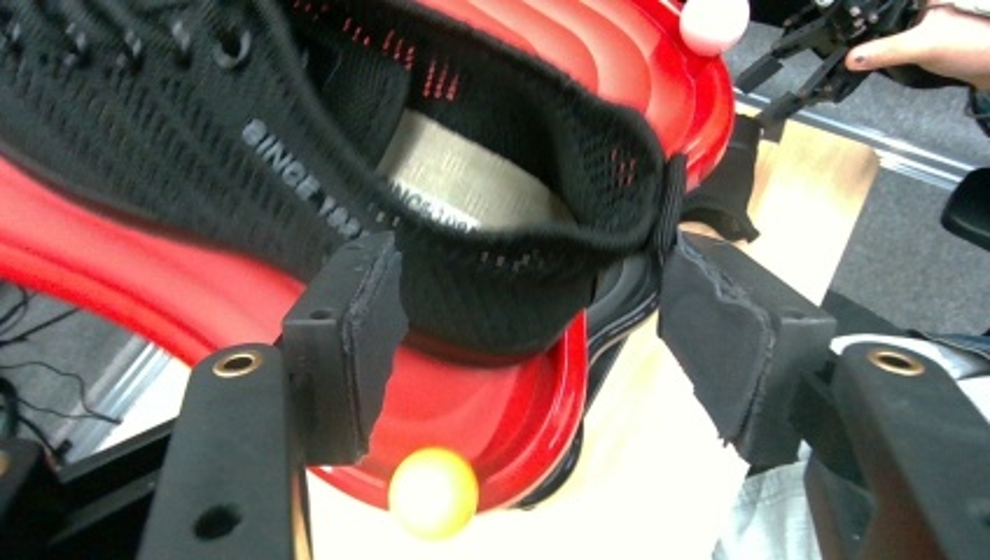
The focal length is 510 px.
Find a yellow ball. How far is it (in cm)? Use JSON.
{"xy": [435, 481], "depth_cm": 16.5}
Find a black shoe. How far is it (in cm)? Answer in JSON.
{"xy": [211, 122], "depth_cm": 19.4}
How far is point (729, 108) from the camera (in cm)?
25.0
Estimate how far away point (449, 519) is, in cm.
16.4
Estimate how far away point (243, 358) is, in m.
0.074
